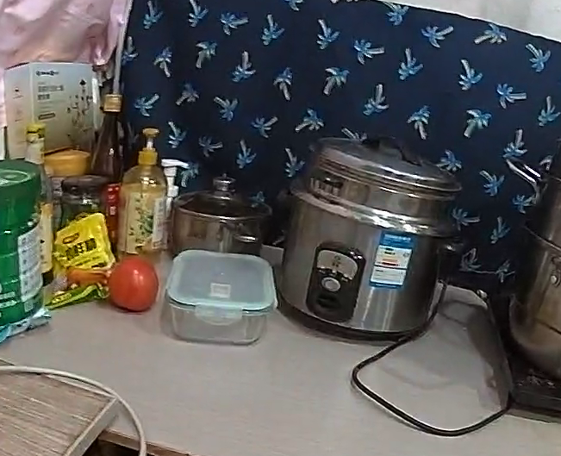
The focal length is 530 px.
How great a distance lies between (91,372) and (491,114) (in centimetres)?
77.0

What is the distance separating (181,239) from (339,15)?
0.491 metres

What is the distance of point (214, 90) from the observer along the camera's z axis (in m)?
1.040

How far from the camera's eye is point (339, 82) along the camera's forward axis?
962mm

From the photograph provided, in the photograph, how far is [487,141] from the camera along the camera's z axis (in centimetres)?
91.0

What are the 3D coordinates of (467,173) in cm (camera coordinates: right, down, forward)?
(33.9, -10.9, 94.1)

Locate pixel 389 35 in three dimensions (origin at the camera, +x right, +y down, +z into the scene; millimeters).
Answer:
(178, -357, 914)

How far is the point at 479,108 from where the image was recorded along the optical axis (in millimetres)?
898

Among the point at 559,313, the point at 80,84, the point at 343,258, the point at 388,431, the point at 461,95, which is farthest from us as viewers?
the point at 80,84

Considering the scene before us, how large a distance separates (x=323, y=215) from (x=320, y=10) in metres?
0.444

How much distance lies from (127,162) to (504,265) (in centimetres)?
76.1

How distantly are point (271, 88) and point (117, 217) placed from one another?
371 mm

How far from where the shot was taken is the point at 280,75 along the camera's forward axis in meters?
0.993

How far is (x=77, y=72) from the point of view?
97.6 centimetres

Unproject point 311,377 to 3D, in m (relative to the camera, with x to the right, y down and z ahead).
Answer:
(0.037, 0.187, 0.648)

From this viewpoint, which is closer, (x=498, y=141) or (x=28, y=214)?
(x=28, y=214)

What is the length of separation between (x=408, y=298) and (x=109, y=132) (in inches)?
23.51

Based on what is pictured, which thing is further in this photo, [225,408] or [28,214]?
[28,214]

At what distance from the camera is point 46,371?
1.724 feet

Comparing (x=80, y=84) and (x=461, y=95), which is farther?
(x=80, y=84)

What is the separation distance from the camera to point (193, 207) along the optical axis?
944 mm

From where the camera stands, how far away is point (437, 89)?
0.912 meters

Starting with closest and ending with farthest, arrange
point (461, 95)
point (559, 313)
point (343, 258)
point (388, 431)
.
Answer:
point (388, 431) < point (559, 313) < point (343, 258) < point (461, 95)
